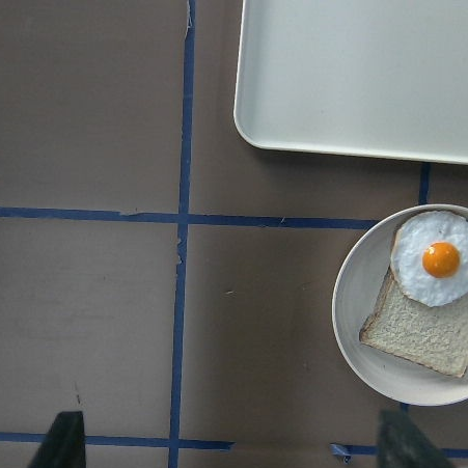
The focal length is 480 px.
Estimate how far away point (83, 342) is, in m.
0.50
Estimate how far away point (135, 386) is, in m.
0.51
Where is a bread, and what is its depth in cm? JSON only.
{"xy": [437, 337], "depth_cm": 47.7}
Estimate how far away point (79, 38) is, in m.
0.47
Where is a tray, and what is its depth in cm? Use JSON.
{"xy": [381, 78], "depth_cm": 47.2}
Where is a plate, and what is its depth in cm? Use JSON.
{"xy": [409, 383], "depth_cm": 48.7}
